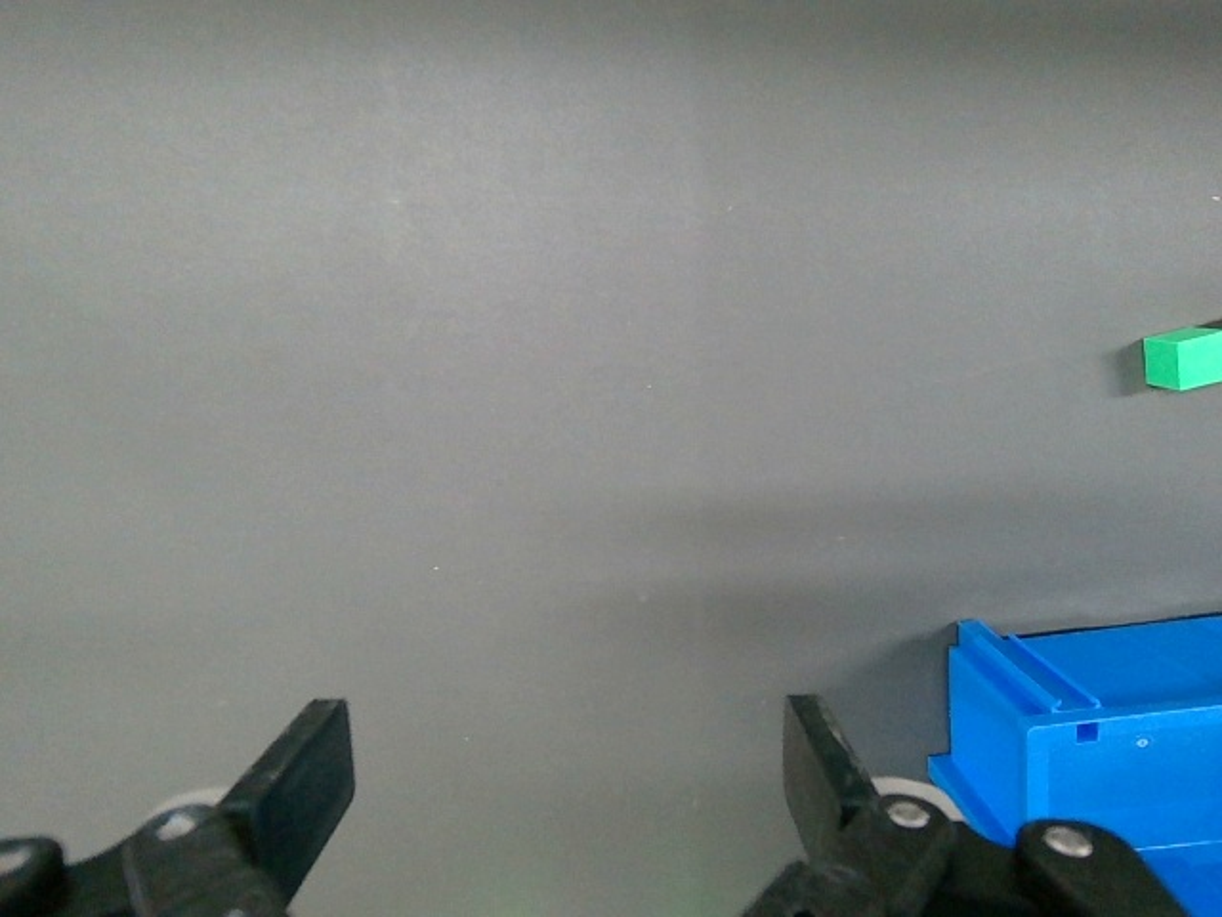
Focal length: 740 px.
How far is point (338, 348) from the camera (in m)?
0.529
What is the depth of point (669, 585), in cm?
56.7
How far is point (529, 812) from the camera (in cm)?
60.6
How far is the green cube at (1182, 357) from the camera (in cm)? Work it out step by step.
Physical size ≈ 4.3 cm
Edges: (1182, 329), (1182, 390)
Size in the image = 390 − 329 = 61 px
Depth = focal length × physical size / size in the image = 740 × 4.3 / 61 = 52.2 cm
